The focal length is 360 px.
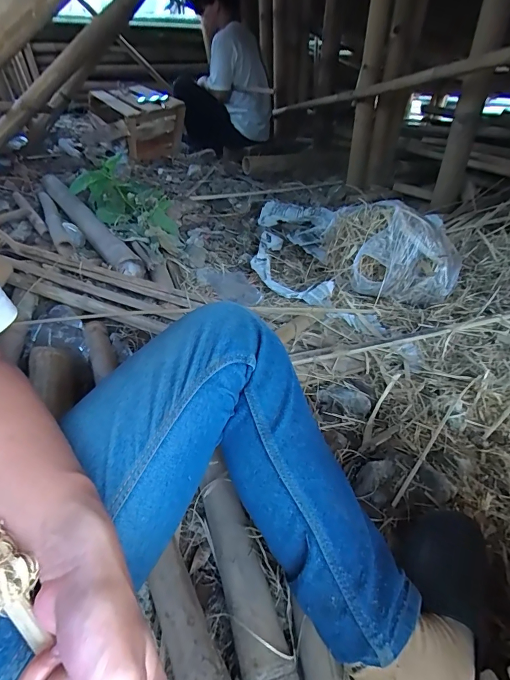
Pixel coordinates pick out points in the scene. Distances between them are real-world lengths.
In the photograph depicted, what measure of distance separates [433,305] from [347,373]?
31.4 cm

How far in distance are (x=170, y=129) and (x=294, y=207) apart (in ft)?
3.507

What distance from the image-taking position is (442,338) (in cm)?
80.4

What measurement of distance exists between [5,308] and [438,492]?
613 mm

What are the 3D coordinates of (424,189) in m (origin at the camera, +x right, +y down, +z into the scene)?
(0.758, -0.672, 1.622)

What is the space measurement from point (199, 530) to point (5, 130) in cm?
166.0

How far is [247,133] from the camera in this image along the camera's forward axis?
6.637 feet

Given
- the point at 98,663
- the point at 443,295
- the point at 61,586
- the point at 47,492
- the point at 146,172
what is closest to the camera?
the point at 98,663

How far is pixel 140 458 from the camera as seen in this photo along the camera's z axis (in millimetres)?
332

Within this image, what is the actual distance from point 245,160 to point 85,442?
181.7cm

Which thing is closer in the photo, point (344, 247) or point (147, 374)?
point (147, 374)

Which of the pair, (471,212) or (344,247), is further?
(471,212)

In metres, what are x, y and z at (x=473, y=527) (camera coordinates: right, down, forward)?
(0.296, 0.254, 0.490)

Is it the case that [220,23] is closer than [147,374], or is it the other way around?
[147,374]

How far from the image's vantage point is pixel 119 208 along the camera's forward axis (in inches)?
47.21

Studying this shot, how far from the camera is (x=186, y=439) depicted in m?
0.355

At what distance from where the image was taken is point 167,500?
0.338 metres

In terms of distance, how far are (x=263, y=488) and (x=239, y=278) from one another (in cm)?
78.5

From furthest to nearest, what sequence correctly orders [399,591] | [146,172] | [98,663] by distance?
[146,172], [399,591], [98,663]

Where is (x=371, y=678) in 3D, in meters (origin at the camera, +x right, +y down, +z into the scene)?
(0.102, 0.297, 0.318)

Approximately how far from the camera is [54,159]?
1.951 metres

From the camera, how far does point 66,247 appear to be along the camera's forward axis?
35.78 inches

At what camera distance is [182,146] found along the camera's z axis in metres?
2.335
